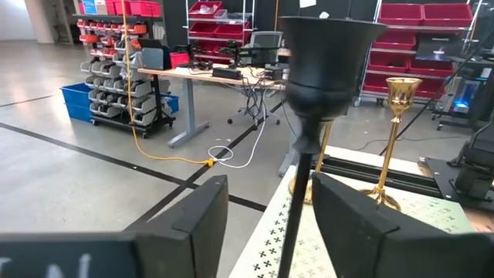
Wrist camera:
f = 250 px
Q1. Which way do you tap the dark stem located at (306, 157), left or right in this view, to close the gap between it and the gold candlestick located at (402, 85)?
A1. Right.

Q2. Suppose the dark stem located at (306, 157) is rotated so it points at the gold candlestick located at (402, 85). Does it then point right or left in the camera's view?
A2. Right.

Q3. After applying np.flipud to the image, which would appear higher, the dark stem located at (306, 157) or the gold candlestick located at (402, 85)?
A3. The dark stem.

